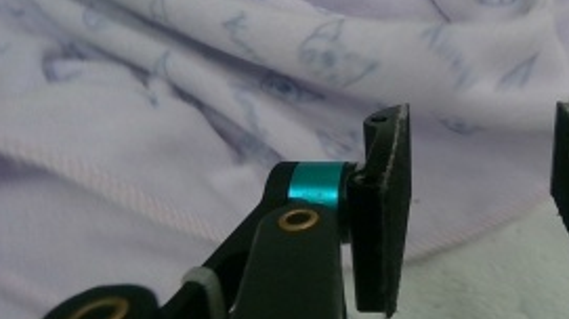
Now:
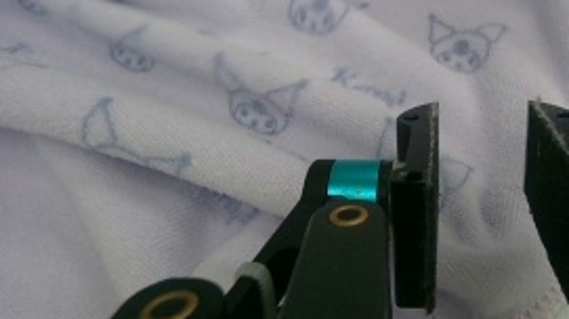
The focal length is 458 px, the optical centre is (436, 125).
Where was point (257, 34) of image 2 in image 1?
hidden
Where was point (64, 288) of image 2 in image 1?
out of view
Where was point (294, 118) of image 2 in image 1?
out of view
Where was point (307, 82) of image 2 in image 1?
hidden
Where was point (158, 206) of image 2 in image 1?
out of view
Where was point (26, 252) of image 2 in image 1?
out of view
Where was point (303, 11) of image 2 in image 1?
hidden
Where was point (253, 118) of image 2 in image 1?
out of view
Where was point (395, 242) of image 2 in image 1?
on the gripper
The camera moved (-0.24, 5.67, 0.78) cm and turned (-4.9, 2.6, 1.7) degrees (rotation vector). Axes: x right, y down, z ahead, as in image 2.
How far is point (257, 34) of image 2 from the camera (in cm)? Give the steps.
In image 1: hidden, so can't triangulate
Depth ≈ 15.4 cm
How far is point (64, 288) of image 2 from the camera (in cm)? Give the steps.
In image 1: out of view, so can't triangulate
Depth ≈ 9.4 cm
